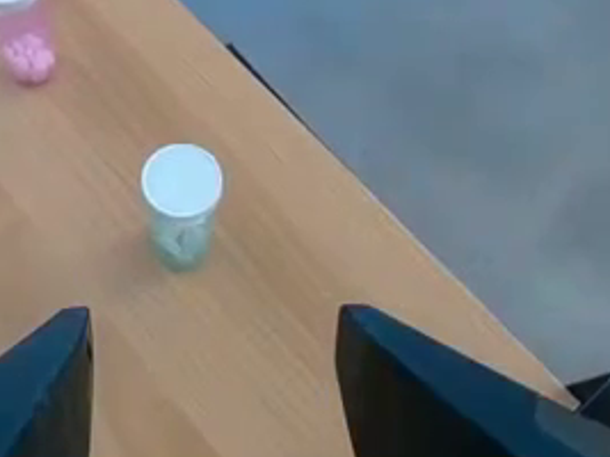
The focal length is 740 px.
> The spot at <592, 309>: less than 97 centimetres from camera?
No.
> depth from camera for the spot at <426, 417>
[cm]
8.4
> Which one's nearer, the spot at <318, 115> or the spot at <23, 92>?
spot at <23, 92>
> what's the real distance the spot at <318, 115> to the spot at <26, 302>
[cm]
120.5
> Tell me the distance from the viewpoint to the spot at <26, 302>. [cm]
27.4
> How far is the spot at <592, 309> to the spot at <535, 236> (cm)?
15.4
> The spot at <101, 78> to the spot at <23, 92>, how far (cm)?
3.4
